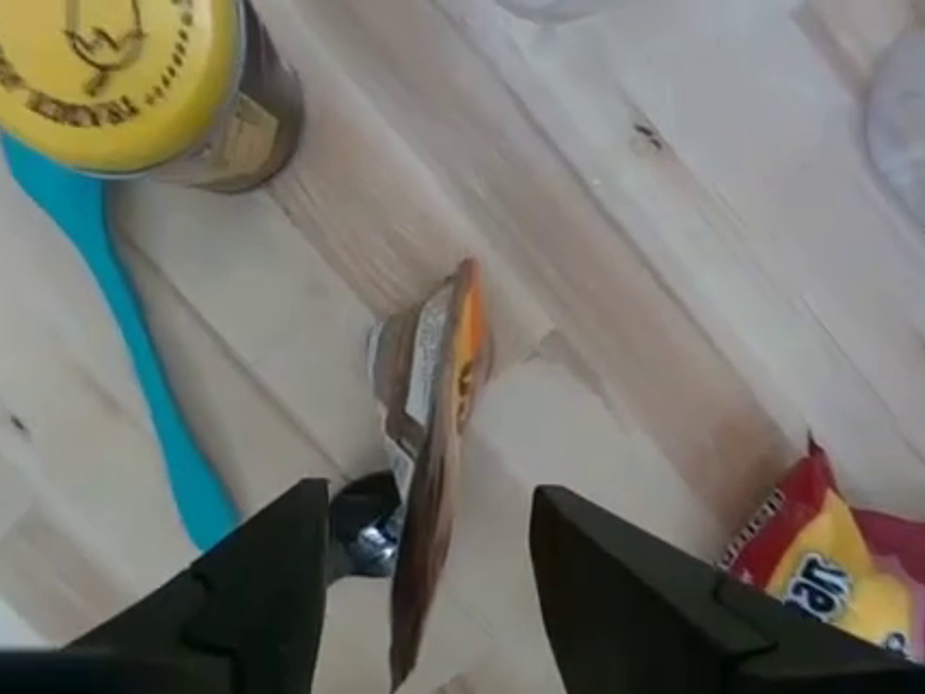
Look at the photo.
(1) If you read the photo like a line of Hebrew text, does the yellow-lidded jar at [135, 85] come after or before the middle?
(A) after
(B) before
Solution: (A)
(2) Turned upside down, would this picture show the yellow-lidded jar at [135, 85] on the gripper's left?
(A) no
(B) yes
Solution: (A)
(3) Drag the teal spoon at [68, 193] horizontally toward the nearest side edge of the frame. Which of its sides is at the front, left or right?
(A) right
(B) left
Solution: (B)
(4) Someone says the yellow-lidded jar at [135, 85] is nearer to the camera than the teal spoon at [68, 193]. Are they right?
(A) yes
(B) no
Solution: (A)
